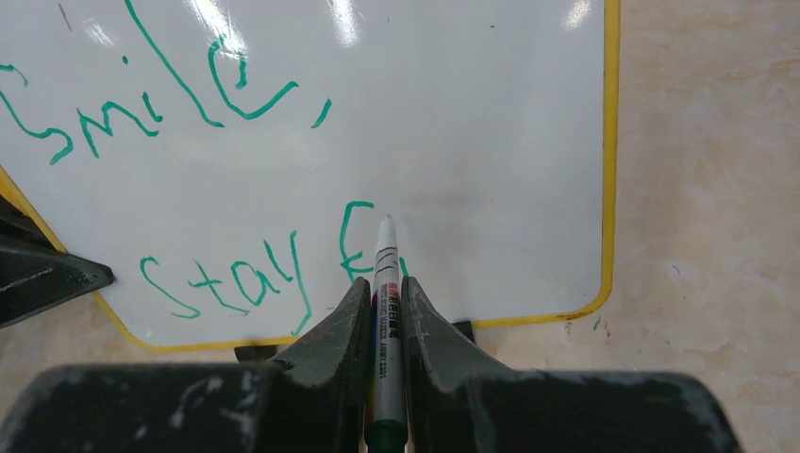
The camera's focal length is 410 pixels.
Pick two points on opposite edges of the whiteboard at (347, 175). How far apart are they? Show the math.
True size: about 35.1 cm
Opposite edges: (8, 175), (612, 175)
Size in the image = 612 - 8 = 604 px
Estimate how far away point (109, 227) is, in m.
0.262
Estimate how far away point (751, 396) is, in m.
0.238
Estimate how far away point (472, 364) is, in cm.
7.4
